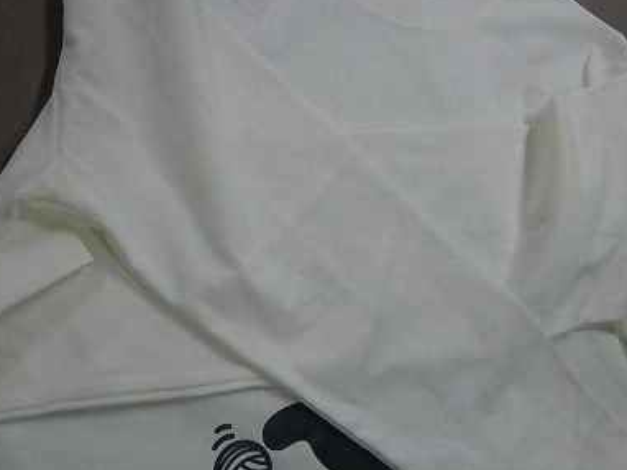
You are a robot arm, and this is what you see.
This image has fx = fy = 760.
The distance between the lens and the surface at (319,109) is 434 mm.
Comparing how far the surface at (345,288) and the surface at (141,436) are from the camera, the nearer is the surface at (141,436).
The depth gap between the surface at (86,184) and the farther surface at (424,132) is 124 mm.
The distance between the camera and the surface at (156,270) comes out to 360 mm.
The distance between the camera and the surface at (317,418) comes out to 391 mm.
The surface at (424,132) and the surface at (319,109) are 76 mm apart.
